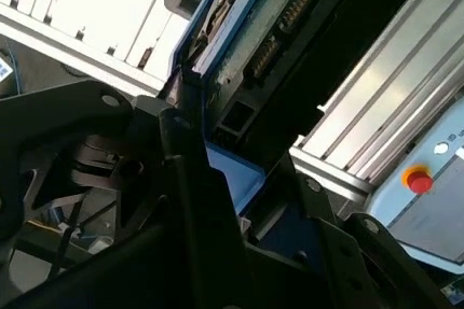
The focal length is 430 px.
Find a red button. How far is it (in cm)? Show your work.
Pixel: (420, 181)
Endpoints: (411, 173), (429, 191)
Span in pixels = √((429 − 411)² + (191 − 173)²) = 25 px
Actual span ≈ 3.3 cm
Distance from the camera = focal length × actual span / span in pixels = 430 × 3.3 / 25 = 56.8 cm
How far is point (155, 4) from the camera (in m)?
0.487
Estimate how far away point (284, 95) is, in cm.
12.4
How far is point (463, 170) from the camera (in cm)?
56.4
